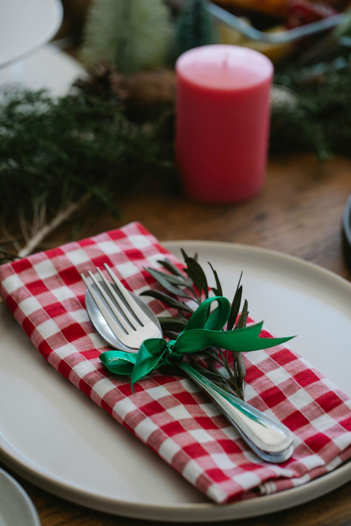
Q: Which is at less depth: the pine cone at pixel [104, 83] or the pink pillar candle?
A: pink pillar candle
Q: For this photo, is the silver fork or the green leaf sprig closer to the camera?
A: silver fork
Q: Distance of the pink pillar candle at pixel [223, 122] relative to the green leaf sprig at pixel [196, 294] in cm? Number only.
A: 18.2
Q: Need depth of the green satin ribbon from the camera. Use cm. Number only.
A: 46.9
